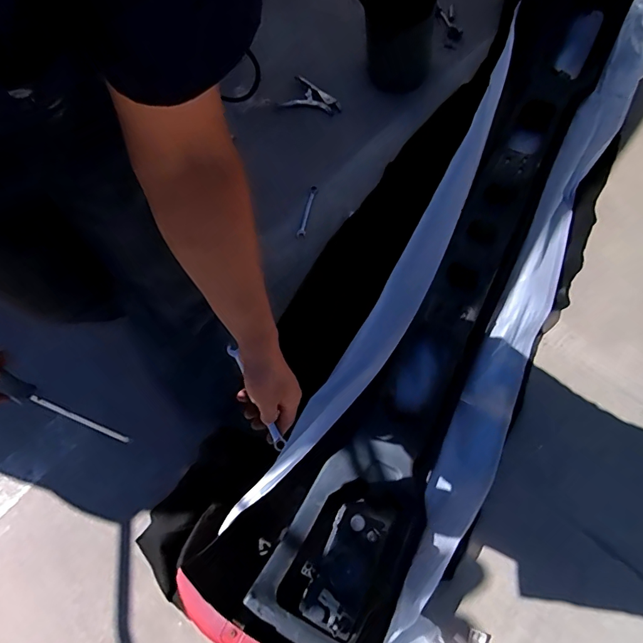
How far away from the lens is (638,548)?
2.601 feet

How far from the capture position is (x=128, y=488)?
0.963 m

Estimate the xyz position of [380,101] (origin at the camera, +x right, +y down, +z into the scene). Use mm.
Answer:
(216, -783, 1466)

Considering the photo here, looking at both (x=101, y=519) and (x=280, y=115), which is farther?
(x=280, y=115)

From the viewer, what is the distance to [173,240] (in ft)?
1.408

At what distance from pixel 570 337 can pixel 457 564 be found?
1.930ft

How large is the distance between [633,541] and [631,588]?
0.287 ft

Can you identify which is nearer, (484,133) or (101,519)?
(101,519)

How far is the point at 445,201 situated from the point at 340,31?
118.5 cm

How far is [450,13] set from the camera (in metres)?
1.531

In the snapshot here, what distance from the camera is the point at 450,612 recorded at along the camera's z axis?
0.807 metres

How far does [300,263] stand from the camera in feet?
4.038

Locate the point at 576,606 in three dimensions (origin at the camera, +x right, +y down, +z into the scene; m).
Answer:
(0.505, 0.560, 0.770)

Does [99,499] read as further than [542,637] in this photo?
Yes

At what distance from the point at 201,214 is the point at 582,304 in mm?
1199

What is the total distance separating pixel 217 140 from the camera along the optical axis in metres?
0.354

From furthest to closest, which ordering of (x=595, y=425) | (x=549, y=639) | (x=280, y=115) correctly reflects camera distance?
(x=280, y=115), (x=595, y=425), (x=549, y=639)

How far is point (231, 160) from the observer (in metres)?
0.372

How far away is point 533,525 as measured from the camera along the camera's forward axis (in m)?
0.852

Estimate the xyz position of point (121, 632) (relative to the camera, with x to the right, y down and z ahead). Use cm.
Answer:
(-38.5, 60.9, 87.9)

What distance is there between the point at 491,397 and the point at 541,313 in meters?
0.266

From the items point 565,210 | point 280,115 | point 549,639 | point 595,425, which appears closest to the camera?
point 549,639
